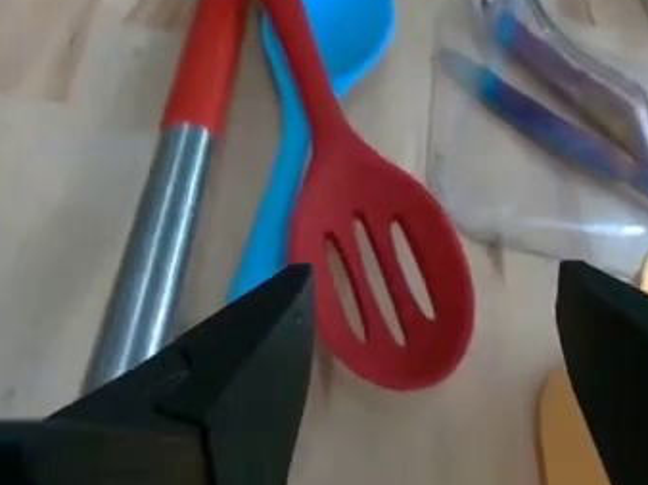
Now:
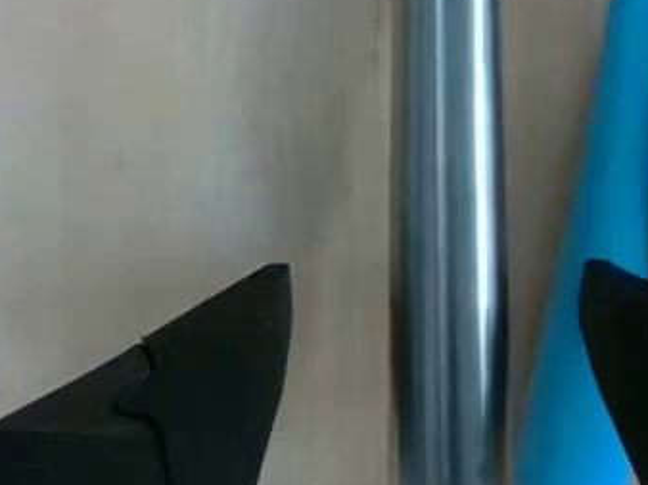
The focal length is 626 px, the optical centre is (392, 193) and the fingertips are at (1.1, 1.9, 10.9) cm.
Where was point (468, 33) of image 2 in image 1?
[195, 163]
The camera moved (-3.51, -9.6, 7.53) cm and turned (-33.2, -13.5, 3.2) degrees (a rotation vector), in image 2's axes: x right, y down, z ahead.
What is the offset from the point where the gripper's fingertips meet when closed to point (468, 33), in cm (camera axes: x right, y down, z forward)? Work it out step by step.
In image 1: (195, 163)
Lens distortion: small
Without the rotation = (195, 163) rotated by (33.2, 13.5, -3.2) degrees = (314, -239)
Shift in y = -239 - 33 = -272 px
Pixels from centre = -239 - 193 = -432 px
Depth = (focal length * move down - pixels from centre * move ahead) / shift = (626 * (-9.6) - (-432) * 7.53) / (-272) = (-6009.6 - (-3252.96)) / (-272) = -2756.64 / (-272) = 10.1 cm
Right of the camera = (x - centre x) * depth / focal length = (468 - 392) * 10.1 / 626 = 1.2 cm
Down from the camera = (y - centre y) * depth / focal length = (33 - 193) * 10.1 / 626 = -2.6 cm
Offset = (right, down, depth) - fingertips = (1.2, -2.6, 10.1) - (1.1, 1.9, 10.9) = (0.1, -4.5, -0.8) cm
If I closed now, would that point be between the fingertips? no
